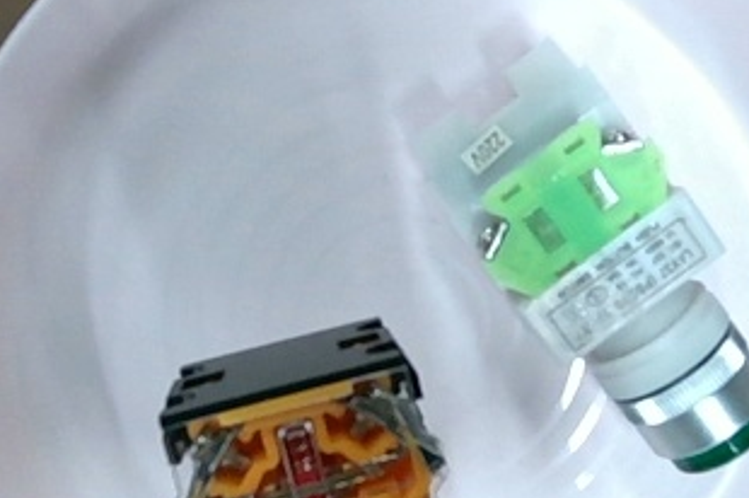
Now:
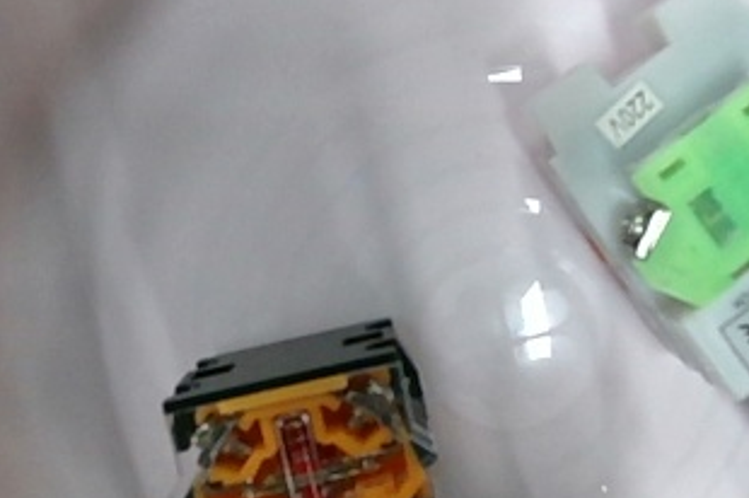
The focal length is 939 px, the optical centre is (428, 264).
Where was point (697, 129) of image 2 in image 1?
[530, 163]
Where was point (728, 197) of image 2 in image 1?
[554, 214]
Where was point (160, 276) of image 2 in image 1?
[141, 264]
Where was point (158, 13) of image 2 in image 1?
[141, 64]
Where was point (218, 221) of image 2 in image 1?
[186, 222]
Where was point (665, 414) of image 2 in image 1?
[535, 383]
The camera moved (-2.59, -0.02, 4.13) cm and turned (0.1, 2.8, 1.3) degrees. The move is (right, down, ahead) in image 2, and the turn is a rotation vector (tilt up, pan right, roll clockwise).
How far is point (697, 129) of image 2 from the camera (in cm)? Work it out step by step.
Same point in image 1: (530, 163)
Lens distortion: small
With the camera's turn undone = (530, 163) rotated by (-0.1, -2.8, -1.3) degrees = (481, 163)
Shift in x = 481 - 697 = -216 px
Pixels from centre = 481 - 428 = 53 px
Depth = (focal length * move right - pixels from centre * move ahead) / shift = (939 * (-2.59) - 53 * 4.13) / (-216) = (-2432.01 - 218.89) / (-216) = -2650.9 / (-216) = 12.3 cm
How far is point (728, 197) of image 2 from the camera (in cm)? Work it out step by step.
Same point in image 1: (554, 214)
Lens distortion: small
With the camera's turn undone = (554, 214) rotated by (-0.1, -2.8, -1.3) degrees = (506, 214)
Shift in x = 506 - 728 = -222 px
Pixels from centre = 506 - 428 = 78 px
Depth = (focal length * move right - pixels from centre * move ahead) / shift = (939 * (-2.59) - 78 * 4.13) / (-222) = (-2432.01 - 322.14) / (-222) = -2754.15 / (-222) = 12.4 cm
